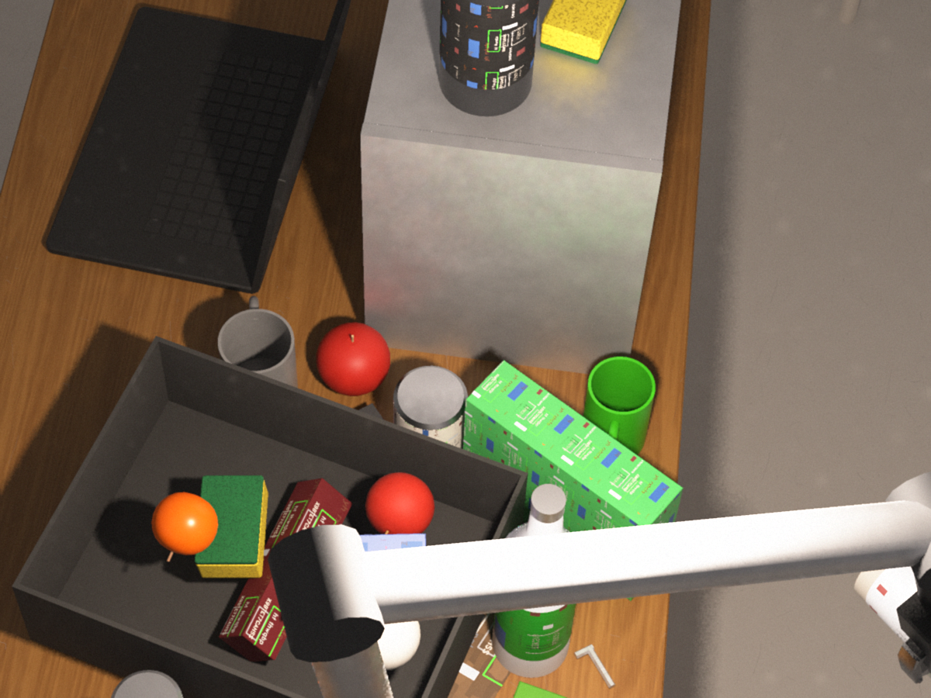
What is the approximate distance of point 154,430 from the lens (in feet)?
7.385

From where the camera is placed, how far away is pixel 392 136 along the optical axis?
200.6 centimetres

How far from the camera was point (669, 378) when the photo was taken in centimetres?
230.5

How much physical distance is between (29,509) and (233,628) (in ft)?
0.883

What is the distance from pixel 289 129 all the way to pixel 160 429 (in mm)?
404

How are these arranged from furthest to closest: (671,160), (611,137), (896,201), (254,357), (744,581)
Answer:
(896,201), (671,160), (254,357), (611,137), (744,581)

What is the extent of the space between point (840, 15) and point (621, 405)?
1620 millimetres

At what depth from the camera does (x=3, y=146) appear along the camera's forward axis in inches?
138.31

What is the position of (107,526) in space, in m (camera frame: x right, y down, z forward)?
(-0.361, 0.180, 2.191)

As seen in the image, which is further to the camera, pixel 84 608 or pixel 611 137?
pixel 84 608

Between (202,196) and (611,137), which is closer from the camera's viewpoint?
(611,137)

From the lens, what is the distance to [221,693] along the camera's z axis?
2039 mm

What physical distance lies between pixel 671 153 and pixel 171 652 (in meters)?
0.847

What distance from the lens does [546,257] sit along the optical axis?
6.993 ft

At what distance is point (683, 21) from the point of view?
8.416ft

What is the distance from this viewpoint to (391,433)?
213.5 centimetres

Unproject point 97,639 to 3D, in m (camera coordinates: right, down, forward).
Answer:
(-0.348, 0.274, 2.052)
